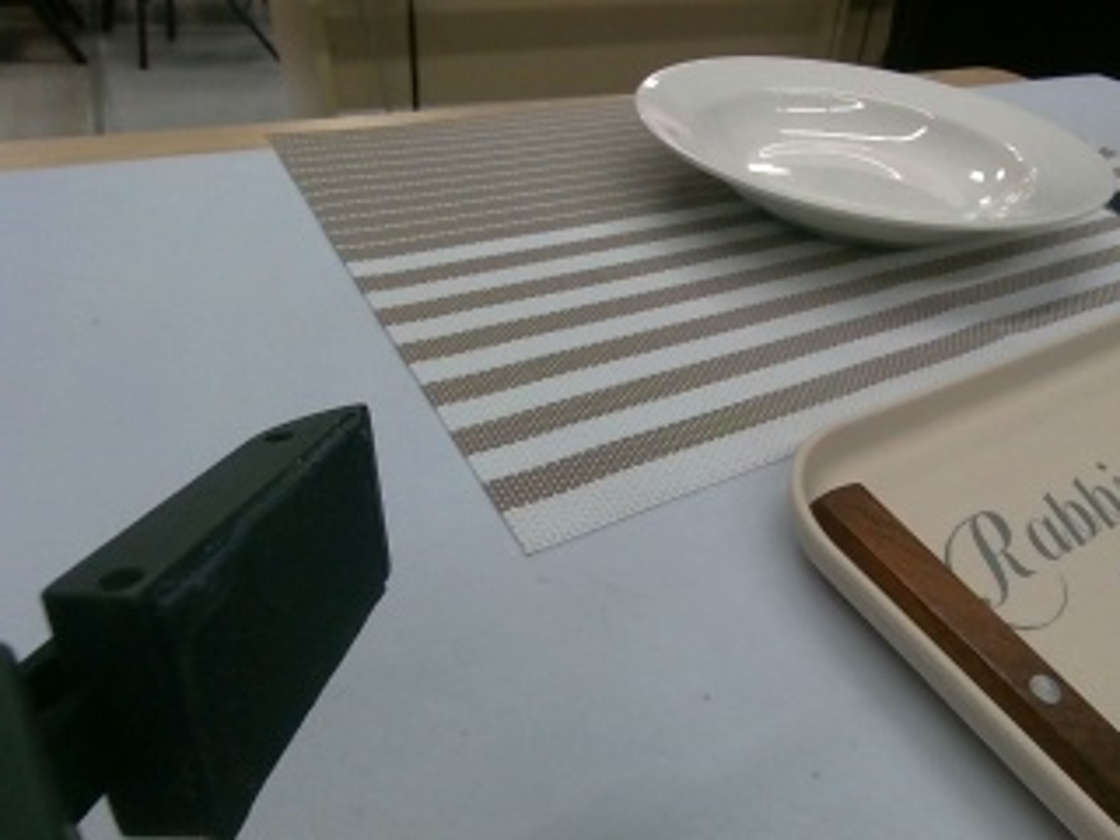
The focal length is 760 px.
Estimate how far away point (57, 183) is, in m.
0.296
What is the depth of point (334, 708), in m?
0.144
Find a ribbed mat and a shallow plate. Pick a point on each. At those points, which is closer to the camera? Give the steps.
Ribbed mat: pixel (635, 316), depth ~ 26.1 cm
Shallow plate: pixel (873, 141), depth ~ 40.5 cm
Comparison: 26.1 < 40.5
Closer: ribbed mat
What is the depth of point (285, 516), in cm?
7.0
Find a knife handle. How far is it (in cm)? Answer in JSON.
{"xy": [1002, 659], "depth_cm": 14.9}
